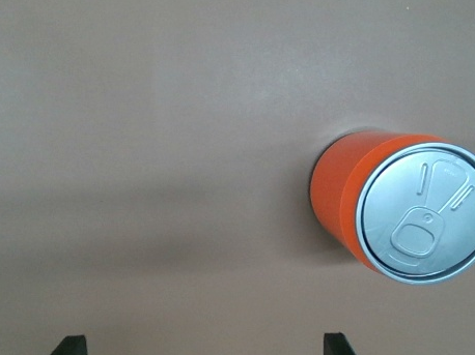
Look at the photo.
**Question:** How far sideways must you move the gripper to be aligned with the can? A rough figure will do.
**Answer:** 21 cm right

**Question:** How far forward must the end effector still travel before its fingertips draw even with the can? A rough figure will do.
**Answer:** roughly 29 cm

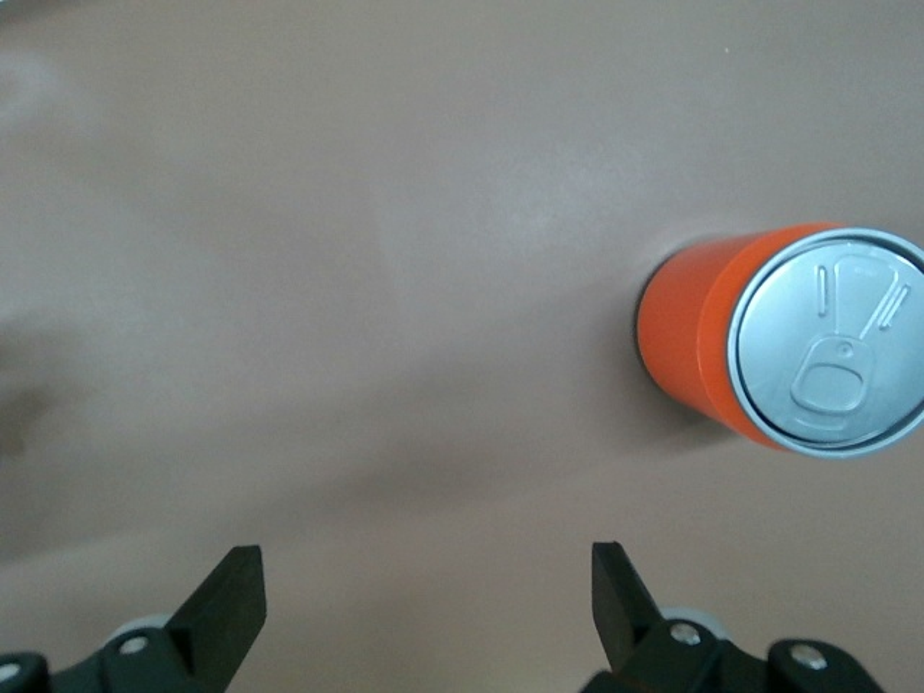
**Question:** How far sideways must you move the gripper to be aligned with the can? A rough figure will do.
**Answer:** 24 cm right

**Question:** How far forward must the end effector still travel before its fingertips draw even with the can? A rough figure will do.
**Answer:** roughly 24 cm

